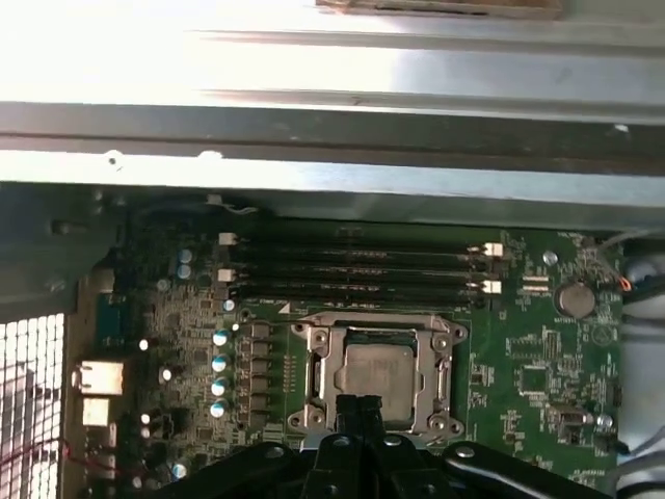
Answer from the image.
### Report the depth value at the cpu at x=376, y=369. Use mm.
approx. 234 mm

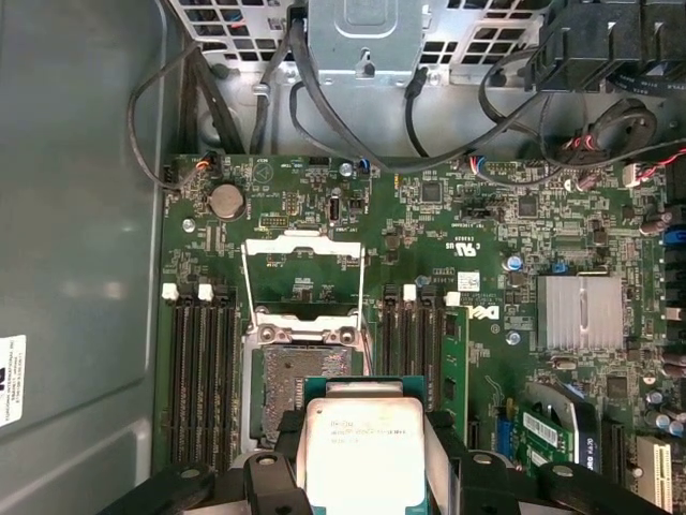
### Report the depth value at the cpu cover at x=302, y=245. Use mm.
approx. 253 mm

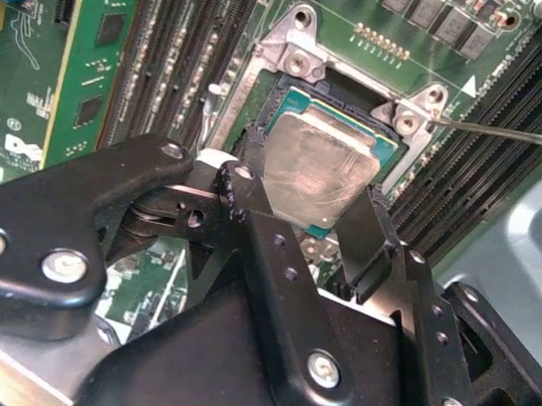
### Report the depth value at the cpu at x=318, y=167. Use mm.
approx. 143 mm

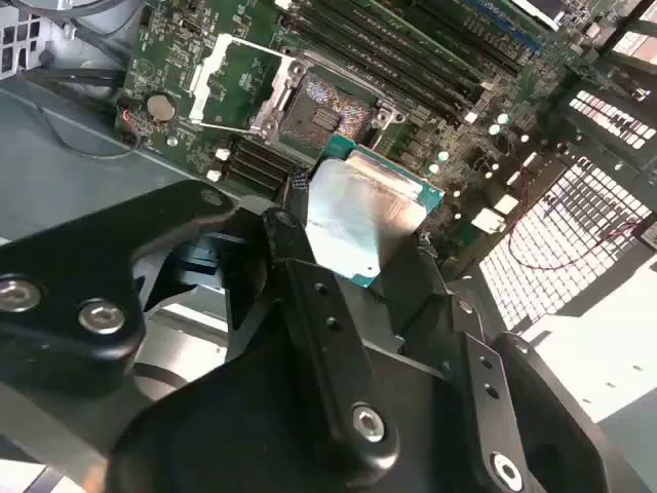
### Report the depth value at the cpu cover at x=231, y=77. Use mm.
approx. 292 mm

